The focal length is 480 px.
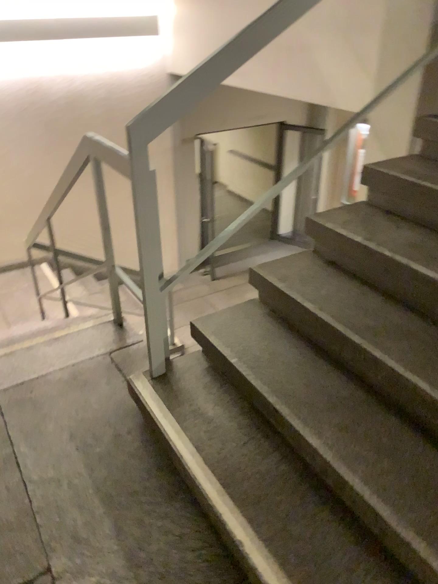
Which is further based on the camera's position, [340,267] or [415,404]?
[340,267]

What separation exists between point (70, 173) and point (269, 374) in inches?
50.7

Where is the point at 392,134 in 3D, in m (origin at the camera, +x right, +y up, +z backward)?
(1.17, 1.01, -3.23)

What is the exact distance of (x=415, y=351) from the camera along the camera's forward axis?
146 cm

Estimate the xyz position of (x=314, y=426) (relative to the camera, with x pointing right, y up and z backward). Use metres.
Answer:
(0.29, -0.42, -1.42)

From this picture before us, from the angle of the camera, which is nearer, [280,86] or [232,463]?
[232,463]

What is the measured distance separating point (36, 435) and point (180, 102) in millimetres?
1305

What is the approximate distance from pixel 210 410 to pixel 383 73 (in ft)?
8.72

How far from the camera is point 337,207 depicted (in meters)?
2.07

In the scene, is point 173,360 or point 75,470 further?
point 173,360

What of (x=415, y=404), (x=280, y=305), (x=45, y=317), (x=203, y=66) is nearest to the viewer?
(x=415, y=404)

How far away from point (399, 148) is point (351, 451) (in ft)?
8.21

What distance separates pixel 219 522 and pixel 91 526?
417mm

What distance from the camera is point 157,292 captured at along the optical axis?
5.76 feet

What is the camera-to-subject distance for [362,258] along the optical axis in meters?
1.79

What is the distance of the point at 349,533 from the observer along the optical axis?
4.26 feet

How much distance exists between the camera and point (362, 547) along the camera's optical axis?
1265 millimetres

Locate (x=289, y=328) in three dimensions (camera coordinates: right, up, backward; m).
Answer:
(0.28, -0.16, -1.85)

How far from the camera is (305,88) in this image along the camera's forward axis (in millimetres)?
4164

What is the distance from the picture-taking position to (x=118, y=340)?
2357mm

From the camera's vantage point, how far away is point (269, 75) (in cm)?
442

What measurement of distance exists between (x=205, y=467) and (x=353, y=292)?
0.82 m

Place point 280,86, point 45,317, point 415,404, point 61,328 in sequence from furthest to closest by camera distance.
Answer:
point 280,86, point 45,317, point 61,328, point 415,404
